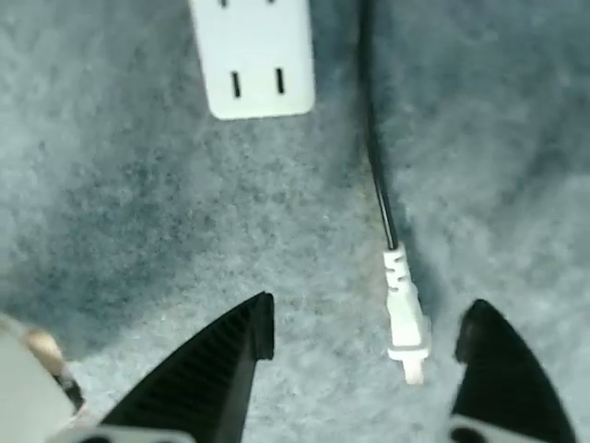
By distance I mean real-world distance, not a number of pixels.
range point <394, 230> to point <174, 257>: 3 in
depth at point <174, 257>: 6 in
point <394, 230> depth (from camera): 6 in
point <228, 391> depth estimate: 3 in
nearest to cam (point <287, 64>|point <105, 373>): point <287, 64>
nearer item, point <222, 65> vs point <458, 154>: point <222, 65>
